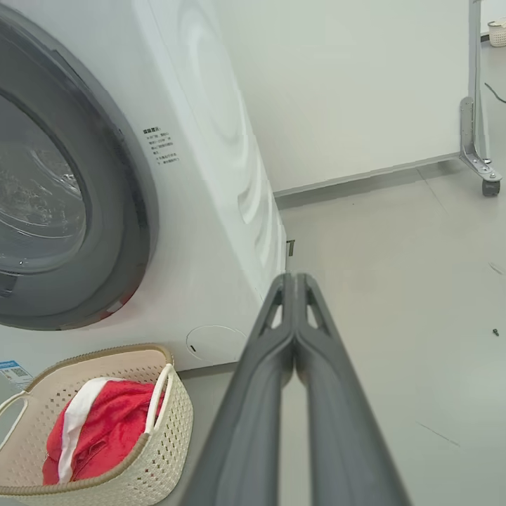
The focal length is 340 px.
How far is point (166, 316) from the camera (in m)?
0.573
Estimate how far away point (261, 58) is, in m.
0.843
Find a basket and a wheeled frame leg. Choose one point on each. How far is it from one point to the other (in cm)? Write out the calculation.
Basket: at (138, 482), depth ≈ 45.0 cm
Wheeled frame leg: at (481, 164), depth ≈ 89.1 cm
Offset across the image ≈ 91.9 cm
Depth offset = 89.1 - 45.0 = 44.1 cm
Straight-line distance = √(offset across the image² + depth offset²) = √(91.9² + 44.1²) = 101.9 cm
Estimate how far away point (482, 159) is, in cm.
90.2
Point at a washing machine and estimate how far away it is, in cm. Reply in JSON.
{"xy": [50, 185], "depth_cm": 46.9}
